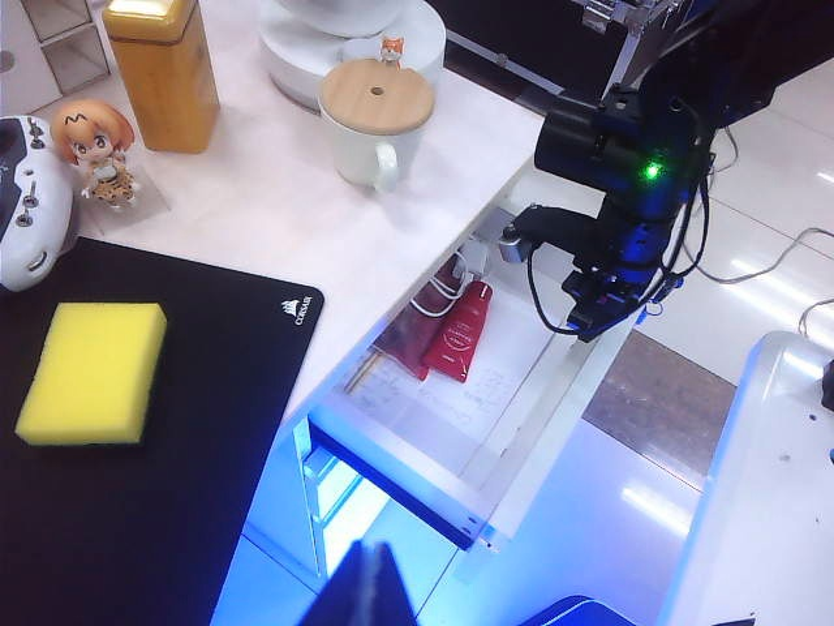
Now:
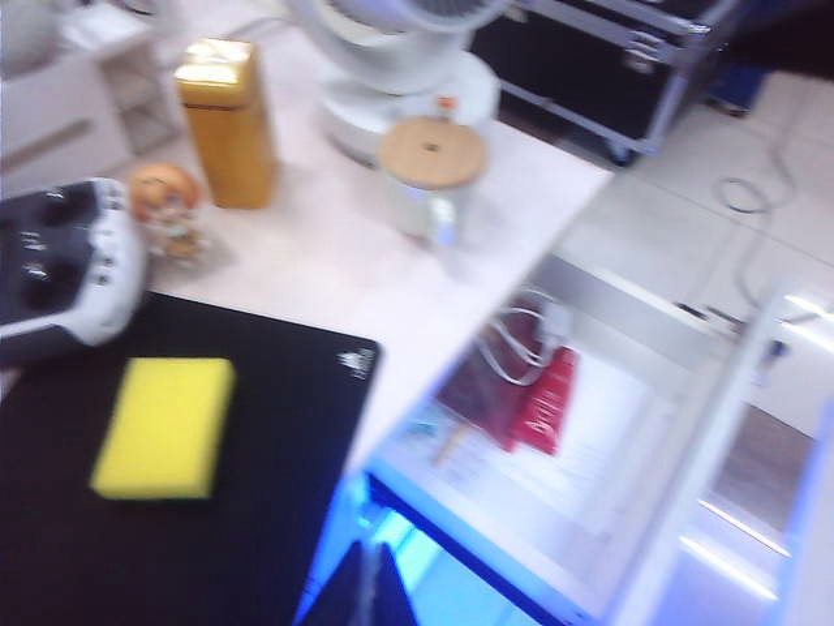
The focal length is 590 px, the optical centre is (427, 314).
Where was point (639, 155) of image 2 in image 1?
hidden
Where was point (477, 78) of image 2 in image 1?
[426, 24]
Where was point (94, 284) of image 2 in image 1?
[14, 225]
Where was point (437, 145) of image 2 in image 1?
[382, 89]
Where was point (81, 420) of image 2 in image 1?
[6, 367]
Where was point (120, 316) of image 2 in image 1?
[43, 259]
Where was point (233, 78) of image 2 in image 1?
[163, 10]
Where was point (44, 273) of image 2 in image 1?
out of view
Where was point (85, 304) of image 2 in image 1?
[6, 246]
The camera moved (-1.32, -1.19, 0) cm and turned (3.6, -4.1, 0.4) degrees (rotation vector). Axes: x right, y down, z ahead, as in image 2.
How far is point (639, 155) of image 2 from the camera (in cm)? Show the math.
Same point in image 1: hidden, so can't triangulate
Depth by eye ≈ 193.5 cm
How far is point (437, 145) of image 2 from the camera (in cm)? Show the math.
Same point in image 1: (382, 89)
Lens distortion: small
With the camera's turn undone = (382, 89) rotated by (-3.6, 4.1, -0.4) degrees = (423, 131)
Parallax in x = 423 - 437 = -14 px
Pixels from centre = 423 - 427 = -4 px
Depth = (focal length × move right - pixels from centre × move ahead) / parallax = (590 × (-1.32) - (-4) × 0) / (-14) = (-778.8 - 0) / (-14) = -778.8 / (-14) = 55.6 cm
